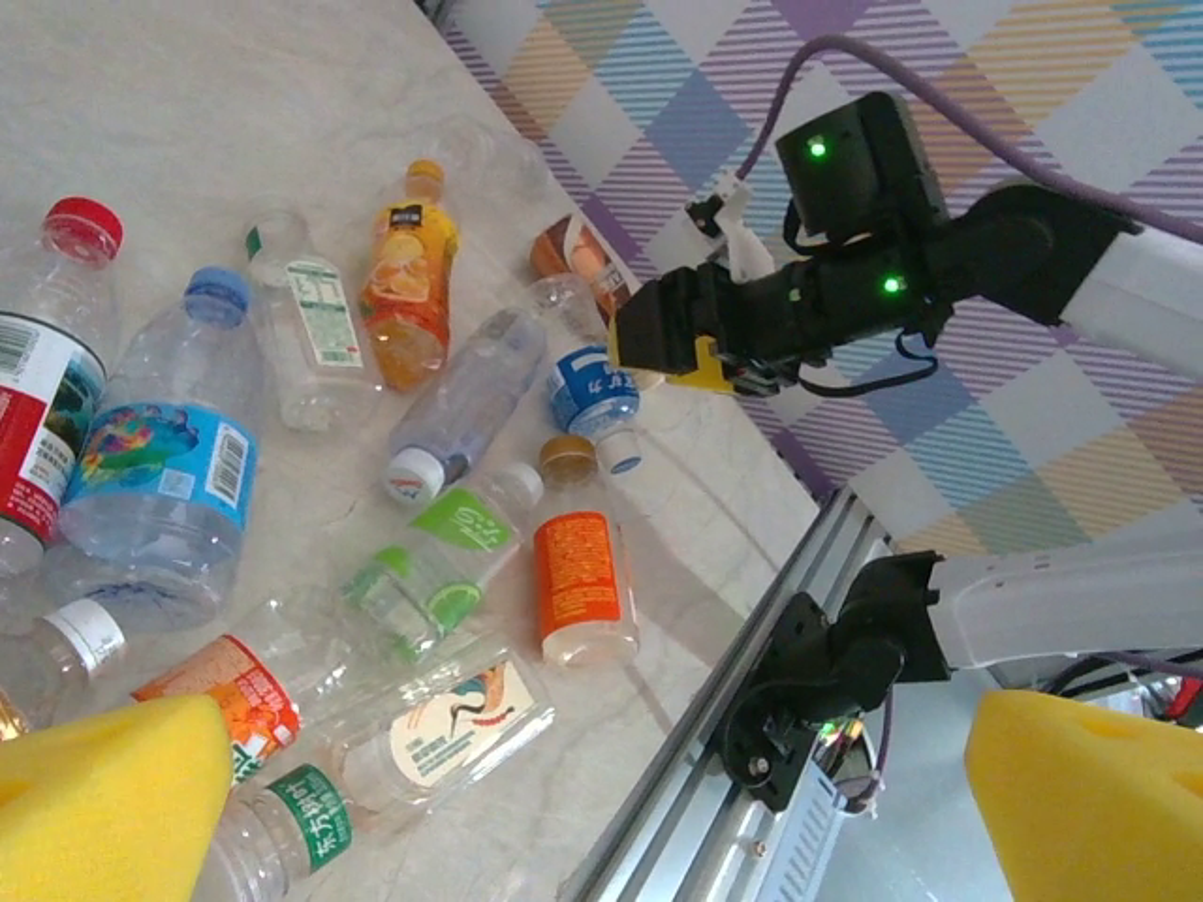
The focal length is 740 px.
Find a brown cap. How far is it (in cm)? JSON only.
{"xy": [570, 455], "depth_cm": 50.9}
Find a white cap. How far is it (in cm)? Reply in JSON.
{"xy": [416, 474], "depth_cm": 41.9}
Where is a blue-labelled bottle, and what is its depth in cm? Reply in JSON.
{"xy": [153, 521], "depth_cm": 30.0}
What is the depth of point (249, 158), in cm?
52.3
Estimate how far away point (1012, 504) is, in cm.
74.6
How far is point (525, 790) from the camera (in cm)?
40.3
